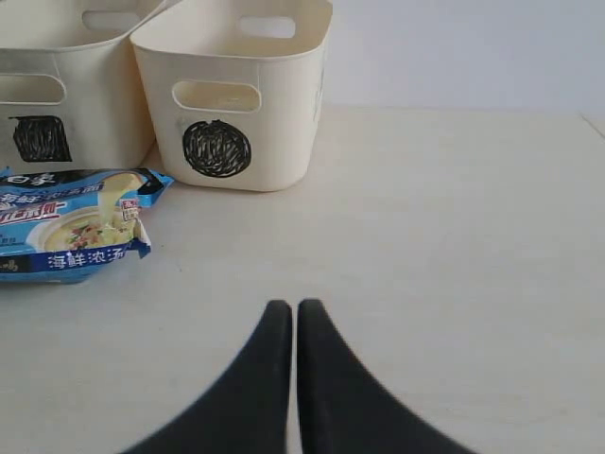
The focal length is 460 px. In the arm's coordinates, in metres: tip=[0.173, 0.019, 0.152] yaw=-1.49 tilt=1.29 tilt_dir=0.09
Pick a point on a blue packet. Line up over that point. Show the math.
Blue packet: pixel (71, 228)
Going straight down, the gripper lands: below the image
Gap right in the image ≈ -0.170 m
Gap up in the image ≈ 0.193 m
Image right, in the arm's axes = (cos(yaw), sin(yaw)) = (cos(-1.49), sin(-1.49)) = (0.081, -0.997)
Image up, in the arm's axes = (-sin(yaw), cos(yaw)) = (0.997, 0.081)
Move = gap right × image right + gap up × image up = -0.170 × (0.081, -0.997) + 0.193 × (0.997, 0.081) = (0.179, 0.185) m
Target = tip + move = (0.173, 0.019) + (0.179, 0.185) = (0.352, 0.204) m
Length of the move = √(0.179² + 0.185²) = 0.257 m
Lined up to begin with (within 0.02 m)? 0.257 ≥ 0.02, so no
